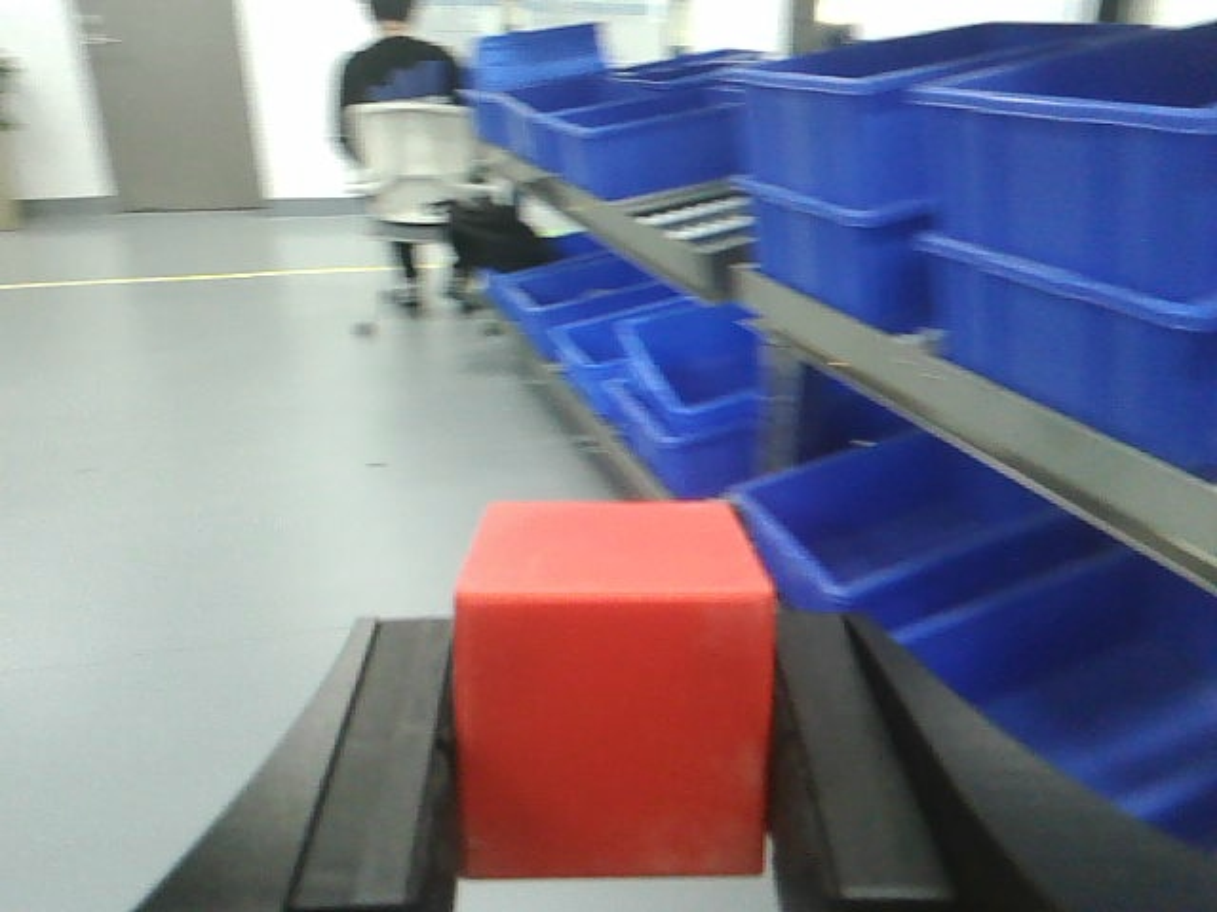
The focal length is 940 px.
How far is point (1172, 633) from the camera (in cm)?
134.8
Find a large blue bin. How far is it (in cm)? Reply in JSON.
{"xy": [1075, 160], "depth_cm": 87.5}
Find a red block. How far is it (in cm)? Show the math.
Pixel: (615, 646)
Edges: (453, 691), (771, 688)
Apparent span = sqrt((771 - 453)^2 + (691 - 688)^2) = 318 px
Real span ≈ 3.3 cm
Depth = focal length * real span / apparent span = 940 * 3.3 / 318 = 9.8 cm
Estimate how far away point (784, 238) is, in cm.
137.7
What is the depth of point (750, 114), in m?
1.35
